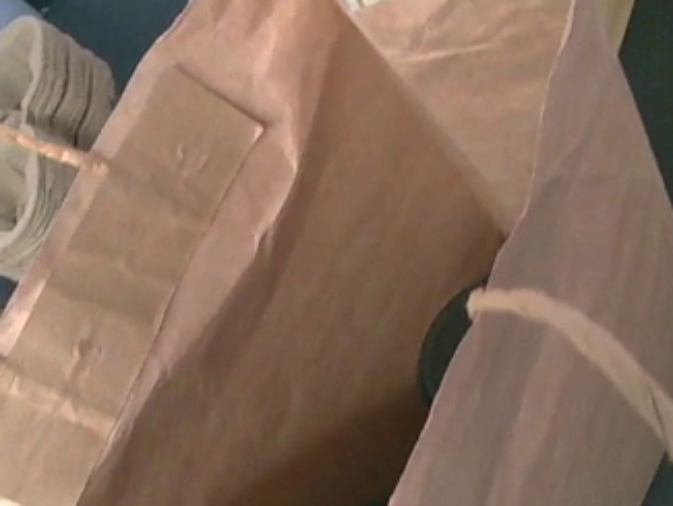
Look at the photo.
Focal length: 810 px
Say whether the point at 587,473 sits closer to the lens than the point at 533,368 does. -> No
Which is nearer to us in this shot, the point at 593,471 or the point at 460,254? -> The point at 593,471
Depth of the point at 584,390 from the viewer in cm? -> About 24.5 centimeters
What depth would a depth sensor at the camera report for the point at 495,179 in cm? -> About 31.1 centimeters
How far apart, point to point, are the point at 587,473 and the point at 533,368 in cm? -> About 7.9 centimeters
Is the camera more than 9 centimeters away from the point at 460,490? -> Yes
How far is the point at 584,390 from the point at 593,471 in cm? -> About 4.5 centimeters
